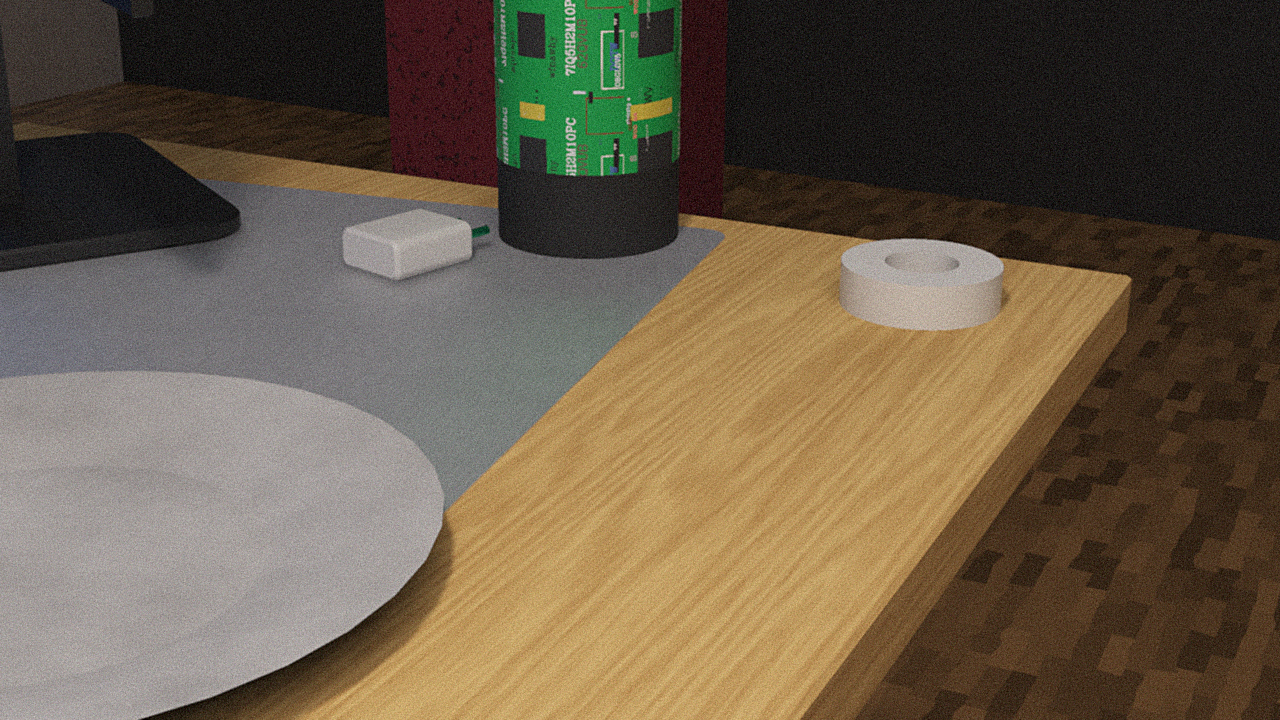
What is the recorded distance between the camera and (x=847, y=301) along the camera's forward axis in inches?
29.16

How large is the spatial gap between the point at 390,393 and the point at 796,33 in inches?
119.21

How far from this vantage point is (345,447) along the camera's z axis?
0.563 meters

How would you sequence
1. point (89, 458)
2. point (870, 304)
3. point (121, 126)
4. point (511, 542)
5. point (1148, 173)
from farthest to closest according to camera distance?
point (121, 126) > point (1148, 173) > point (870, 304) > point (89, 458) > point (511, 542)

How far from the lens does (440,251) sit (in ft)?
2.580

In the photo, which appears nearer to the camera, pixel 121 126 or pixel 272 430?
pixel 272 430

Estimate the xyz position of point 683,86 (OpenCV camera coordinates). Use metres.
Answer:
(0.069, -0.437, 2.767)

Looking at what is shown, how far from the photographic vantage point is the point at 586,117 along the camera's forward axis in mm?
785

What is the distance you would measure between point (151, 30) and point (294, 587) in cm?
421.2

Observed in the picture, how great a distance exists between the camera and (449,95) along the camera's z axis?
2306mm

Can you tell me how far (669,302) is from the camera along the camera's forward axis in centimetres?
75.2

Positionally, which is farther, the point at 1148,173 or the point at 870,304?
the point at 1148,173

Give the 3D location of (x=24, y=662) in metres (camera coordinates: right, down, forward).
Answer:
(-0.162, 0.079, 0.455)

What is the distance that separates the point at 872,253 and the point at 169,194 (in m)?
0.360

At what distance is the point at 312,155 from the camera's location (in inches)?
149.25

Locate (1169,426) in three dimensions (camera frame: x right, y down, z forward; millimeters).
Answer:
(726, 91, 2376)

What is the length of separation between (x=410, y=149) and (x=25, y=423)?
70.95 inches

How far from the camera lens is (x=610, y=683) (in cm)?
45.6

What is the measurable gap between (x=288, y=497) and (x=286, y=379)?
12.4cm

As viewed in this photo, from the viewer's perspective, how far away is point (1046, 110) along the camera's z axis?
336.2 cm

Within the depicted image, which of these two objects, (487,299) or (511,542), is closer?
(511,542)

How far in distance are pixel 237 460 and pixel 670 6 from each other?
12.92 inches

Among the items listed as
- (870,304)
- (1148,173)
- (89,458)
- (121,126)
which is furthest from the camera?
(121,126)
